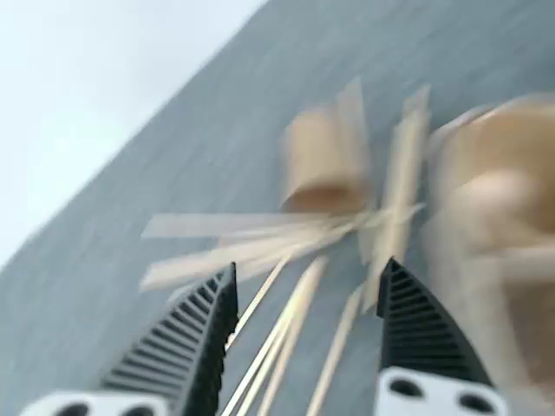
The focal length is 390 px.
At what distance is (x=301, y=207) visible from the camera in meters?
0.357

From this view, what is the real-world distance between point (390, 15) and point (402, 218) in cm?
20.8

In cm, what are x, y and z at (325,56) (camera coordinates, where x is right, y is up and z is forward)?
(5.6, 14.6, 39.3)

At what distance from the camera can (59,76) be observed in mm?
395

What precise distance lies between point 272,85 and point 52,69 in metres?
0.216

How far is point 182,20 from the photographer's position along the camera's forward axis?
1.408 ft

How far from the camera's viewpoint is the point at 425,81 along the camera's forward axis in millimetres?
367

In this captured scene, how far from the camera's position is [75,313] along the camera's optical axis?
37.4cm

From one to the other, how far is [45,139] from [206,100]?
17.0 cm

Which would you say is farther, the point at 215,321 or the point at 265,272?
the point at 265,272

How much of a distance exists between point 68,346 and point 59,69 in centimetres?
26.7

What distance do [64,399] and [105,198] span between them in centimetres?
35.1

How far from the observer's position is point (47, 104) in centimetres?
39.7

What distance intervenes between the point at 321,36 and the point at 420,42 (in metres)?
0.095

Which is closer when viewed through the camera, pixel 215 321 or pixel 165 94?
pixel 215 321

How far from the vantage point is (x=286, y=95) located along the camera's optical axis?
39.0cm

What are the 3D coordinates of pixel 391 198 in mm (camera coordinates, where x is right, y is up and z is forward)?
(106, 4, 343)

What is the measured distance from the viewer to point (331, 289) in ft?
1.104

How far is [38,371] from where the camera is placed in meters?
0.368

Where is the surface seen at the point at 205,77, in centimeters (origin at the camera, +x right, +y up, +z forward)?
(-6.6, 13.2, 41.3)
